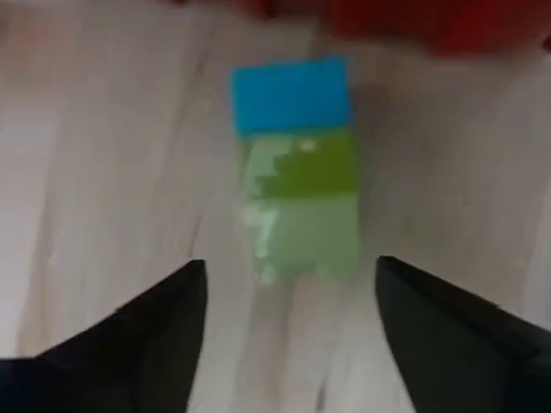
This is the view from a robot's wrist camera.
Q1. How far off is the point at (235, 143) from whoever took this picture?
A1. 0.151 metres.

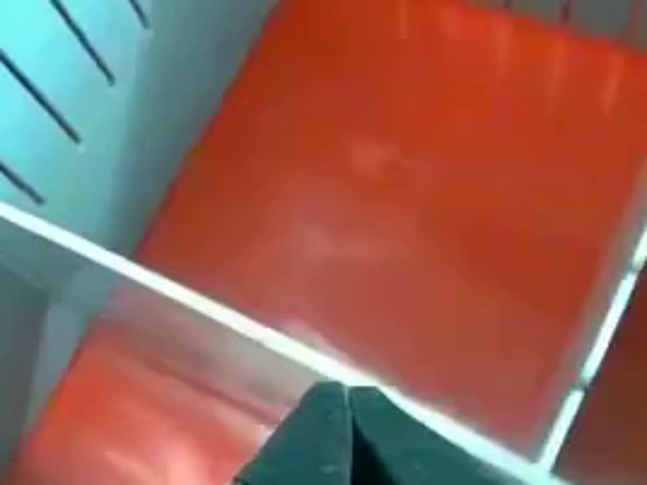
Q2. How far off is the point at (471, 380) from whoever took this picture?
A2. 0.339 metres.

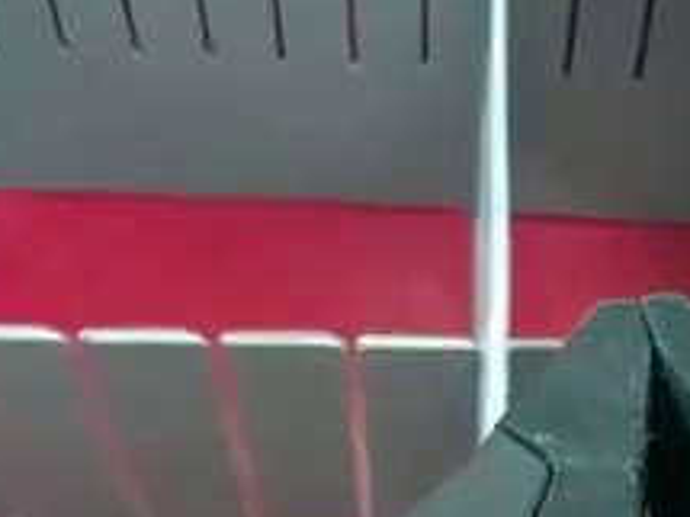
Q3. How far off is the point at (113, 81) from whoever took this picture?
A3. 0.433 metres.

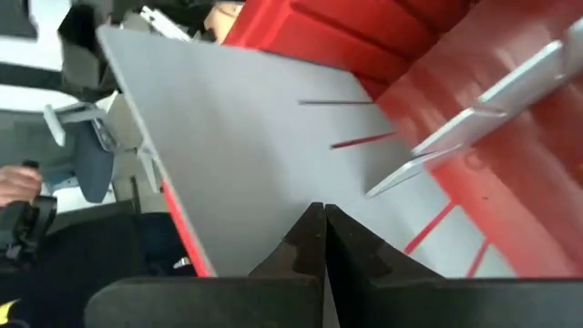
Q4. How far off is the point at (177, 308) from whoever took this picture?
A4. 0.036 metres.

